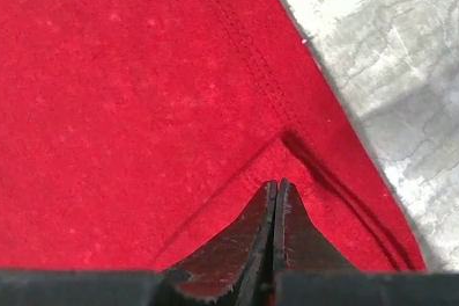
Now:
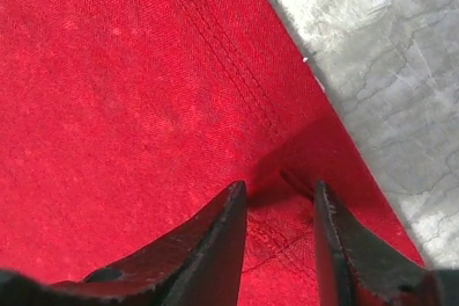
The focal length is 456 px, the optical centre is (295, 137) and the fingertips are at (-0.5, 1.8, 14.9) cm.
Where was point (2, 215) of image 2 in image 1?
[44, 188]
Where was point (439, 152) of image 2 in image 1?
[417, 121]
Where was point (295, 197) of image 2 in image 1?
[294, 162]
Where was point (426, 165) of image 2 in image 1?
[406, 133]
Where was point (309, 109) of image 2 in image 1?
[307, 84]
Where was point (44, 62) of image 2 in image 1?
[90, 49]
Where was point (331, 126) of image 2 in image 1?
[326, 100]
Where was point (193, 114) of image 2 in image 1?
[212, 91]
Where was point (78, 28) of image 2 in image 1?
[120, 20]
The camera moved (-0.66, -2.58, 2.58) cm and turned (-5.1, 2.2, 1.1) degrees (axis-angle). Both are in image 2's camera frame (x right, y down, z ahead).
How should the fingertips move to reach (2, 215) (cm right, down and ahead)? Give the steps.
In image 1: (44, 188)
Lens distortion: small
Without the rotation = (44, 188) rotated by (5.1, -2.2, -1.1) degrees = (23, 153)
Disparity in y = 153 − 215 = -62 px
Pixels from centre = 153 − 137 = 16 px
Depth = (focal length × move down − pixels from centre × move ahead) / disparity = (456 × (-2.58) − 16 × 2.58) / (-62) = (-1176.48 − 41.28) / (-62) = -1217.76 / (-62) = 19.6 cm
Right of the camera = (x − centre x) × depth / focal length = (2 − 295) × 19.6 / 456 = -12.6 cm
Down from the camera = (y − centre y) × depth / focal length = (215 − 137) × 19.6 / 456 = 3.4 cm
Offset = (right, down, depth) − fingertips = (-12.6, 3.4, 19.6) − (-0.5, 1.8, 14.9) = (-12.1, 1.6, 4.7) cm
Between the fingers? no
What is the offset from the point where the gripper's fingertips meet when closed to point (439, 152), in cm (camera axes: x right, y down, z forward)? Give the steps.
In image 1: (417, 121)
Lens distortion: small
Without the rotation = (417, 121) rotated by (5.1, -2.2, -1.1) degrees = (399, 78)
Disparity in y = 78 − 152 = -74 px
Pixels from centre = 78 − 137 = -59 px
Depth = (focal length × move down − pixels from centre × move ahead) / disparity = (456 × (-2.58) − (-59) × 2.58) / (-74) = (-1176.48 − (-152.22)) / (-74) = -1024.26 / (-74) = 13.8 cm
Right of the camera = (x − centre x) × depth / focal length = (439 − 295) × 13.8 / 456 = 4.4 cm
Down from the camera = (y − centre y) × depth / focal length = (152 − 137) × 13.8 / 456 = 0.5 cm
Offset = (right, down, depth) − fingertips = (4.4, 0.5, 13.8) − (-0.5, 1.8, 14.9) = (4.9, -1.3, -1.1) cm
Between the fingers? maybe
